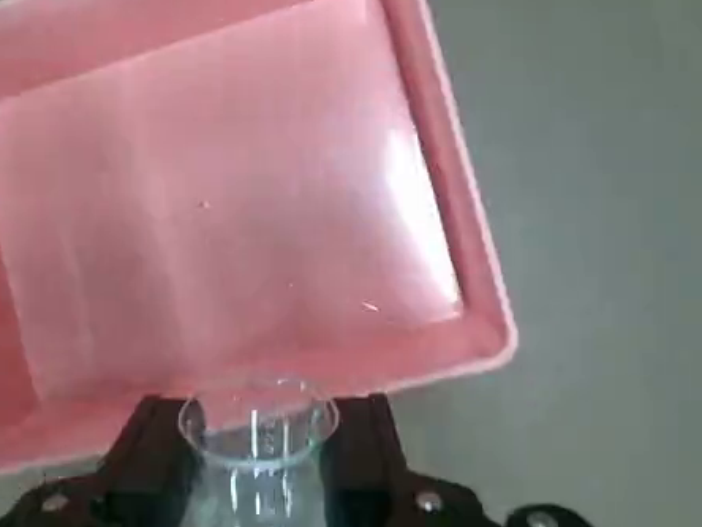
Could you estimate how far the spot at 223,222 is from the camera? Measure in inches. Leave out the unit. 15.7
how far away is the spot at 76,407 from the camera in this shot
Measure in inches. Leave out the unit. 16.0
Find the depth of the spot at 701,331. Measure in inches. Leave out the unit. 15.1
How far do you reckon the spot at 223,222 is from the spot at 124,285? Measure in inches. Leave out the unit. 3.2
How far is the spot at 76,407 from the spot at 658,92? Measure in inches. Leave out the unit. 16.7
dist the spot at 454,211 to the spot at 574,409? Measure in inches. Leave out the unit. 5.7
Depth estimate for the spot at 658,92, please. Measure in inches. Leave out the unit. 14.9
